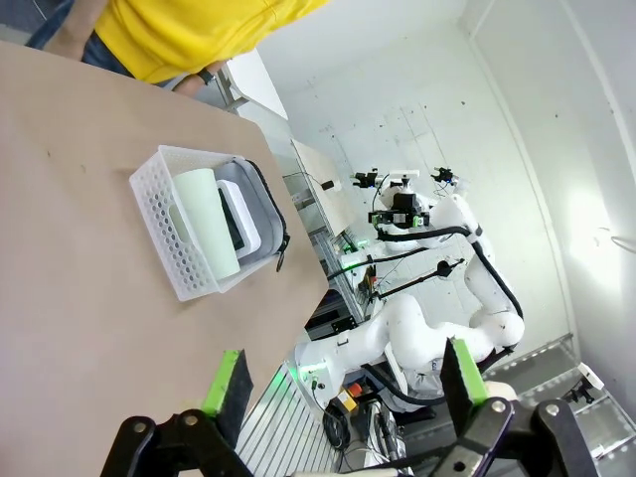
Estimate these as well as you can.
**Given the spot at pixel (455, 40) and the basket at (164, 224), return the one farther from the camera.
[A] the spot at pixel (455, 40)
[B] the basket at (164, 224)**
[A] the spot at pixel (455, 40)

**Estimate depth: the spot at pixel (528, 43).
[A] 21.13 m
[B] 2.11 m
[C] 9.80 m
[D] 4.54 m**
[B] 2.11 m

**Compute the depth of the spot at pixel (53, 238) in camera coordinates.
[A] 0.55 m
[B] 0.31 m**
[B] 0.31 m

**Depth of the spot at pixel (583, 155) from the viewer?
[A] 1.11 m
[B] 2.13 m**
[B] 2.13 m

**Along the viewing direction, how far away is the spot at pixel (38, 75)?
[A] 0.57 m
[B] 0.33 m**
[B] 0.33 m

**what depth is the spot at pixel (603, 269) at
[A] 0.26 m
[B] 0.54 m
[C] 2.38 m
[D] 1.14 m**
[C] 2.38 m

